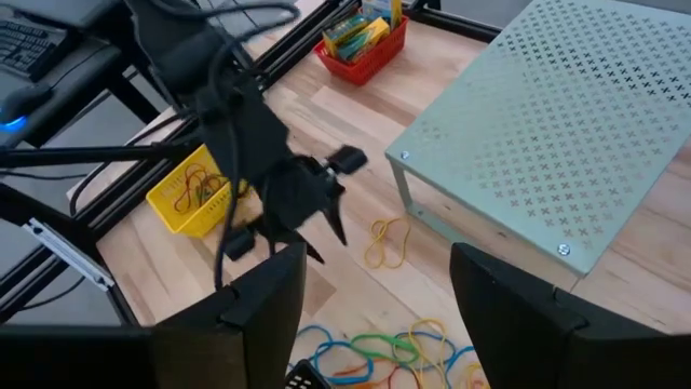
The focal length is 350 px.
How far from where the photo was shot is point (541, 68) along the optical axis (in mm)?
382

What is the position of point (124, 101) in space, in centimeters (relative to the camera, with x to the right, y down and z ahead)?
(-85.1, -36.8, 133.7)

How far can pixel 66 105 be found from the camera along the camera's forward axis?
800 mm

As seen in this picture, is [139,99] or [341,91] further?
[139,99]

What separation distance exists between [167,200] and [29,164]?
183mm

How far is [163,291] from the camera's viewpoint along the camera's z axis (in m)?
0.53

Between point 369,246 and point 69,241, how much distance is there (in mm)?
494

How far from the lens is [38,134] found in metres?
0.78

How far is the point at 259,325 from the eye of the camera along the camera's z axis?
0.220 feet

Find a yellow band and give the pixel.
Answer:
(385, 243)

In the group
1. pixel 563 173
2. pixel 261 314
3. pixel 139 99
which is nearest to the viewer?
pixel 261 314

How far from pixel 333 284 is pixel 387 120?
28.6 centimetres

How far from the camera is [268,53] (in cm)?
74.6

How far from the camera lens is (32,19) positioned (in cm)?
96.3

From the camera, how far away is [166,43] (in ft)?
0.98

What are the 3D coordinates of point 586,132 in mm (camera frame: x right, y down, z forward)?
(228, -61, 329)

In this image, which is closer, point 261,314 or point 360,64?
point 261,314

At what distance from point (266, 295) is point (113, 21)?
102.4cm
